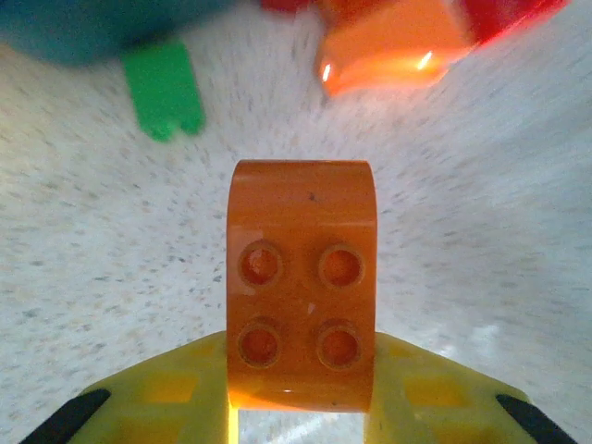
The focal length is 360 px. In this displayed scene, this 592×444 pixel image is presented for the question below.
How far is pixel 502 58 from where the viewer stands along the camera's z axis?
20.4 cm

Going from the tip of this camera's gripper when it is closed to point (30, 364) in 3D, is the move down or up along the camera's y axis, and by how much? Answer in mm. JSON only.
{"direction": "down", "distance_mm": 40}

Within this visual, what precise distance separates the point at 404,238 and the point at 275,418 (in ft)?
0.392

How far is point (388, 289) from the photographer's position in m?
0.197

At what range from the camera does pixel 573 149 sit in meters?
0.206

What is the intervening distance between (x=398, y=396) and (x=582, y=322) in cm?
20.6

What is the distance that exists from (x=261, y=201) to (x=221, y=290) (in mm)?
128

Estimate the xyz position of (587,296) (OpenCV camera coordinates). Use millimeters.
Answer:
(168, 43, 205)

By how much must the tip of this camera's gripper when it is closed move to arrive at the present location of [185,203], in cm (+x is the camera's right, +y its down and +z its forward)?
(-6.0, -4.4, 9.7)

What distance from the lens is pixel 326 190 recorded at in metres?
0.075

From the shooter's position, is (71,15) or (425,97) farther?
(425,97)

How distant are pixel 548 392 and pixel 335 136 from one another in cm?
18.8

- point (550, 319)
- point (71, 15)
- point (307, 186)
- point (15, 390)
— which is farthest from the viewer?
point (550, 319)

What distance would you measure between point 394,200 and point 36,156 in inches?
7.52

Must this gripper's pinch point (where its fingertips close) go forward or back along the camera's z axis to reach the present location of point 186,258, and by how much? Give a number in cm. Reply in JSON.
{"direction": "forward", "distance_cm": 9.7}

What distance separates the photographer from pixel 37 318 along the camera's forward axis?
18.4 centimetres

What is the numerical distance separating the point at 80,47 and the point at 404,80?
159mm

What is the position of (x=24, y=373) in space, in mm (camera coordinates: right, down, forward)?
(-140, 78, 183)

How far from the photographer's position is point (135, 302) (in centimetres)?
18.8

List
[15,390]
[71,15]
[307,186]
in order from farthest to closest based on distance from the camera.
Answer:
[15,390] → [71,15] → [307,186]

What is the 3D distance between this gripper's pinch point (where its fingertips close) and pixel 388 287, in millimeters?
115

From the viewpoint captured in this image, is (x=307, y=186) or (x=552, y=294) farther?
(x=552, y=294)

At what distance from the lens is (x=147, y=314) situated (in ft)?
0.617

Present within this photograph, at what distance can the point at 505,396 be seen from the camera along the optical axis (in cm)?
6.1

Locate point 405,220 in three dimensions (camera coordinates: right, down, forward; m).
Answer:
(0.060, -0.001, 0.198)

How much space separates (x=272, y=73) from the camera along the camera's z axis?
0.639 ft
